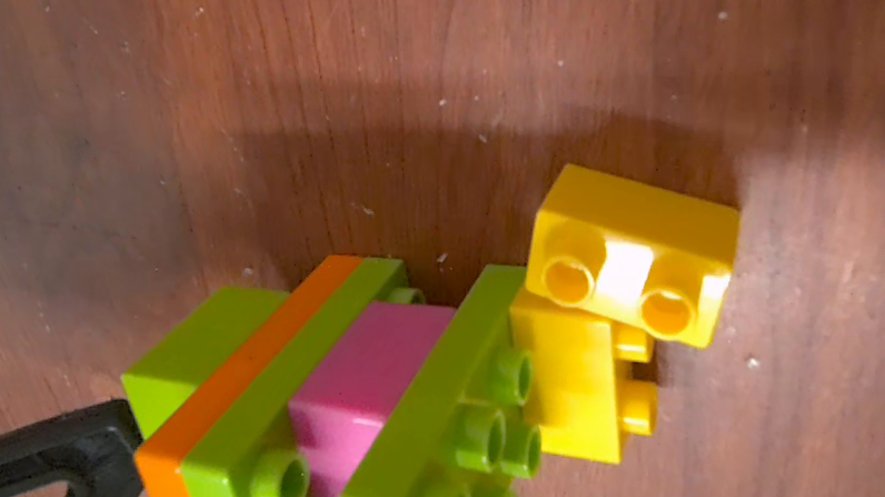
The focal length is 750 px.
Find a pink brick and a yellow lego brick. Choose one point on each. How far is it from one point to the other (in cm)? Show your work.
Pink brick: pixel (354, 390), depth ~ 12.6 cm
Yellow lego brick: pixel (635, 247), depth ~ 11.8 cm
Difference across the image ~ 5.1 cm
Depth difference = 12.6 - 11.8 = 0.8 cm
Distance = sqrt(difference across the image**2 + depth difference**2) = sqrt(5.1**2 + 0.8**2) = 5.2 cm
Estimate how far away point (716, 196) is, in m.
0.13
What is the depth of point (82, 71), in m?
0.18
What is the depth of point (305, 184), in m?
0.17
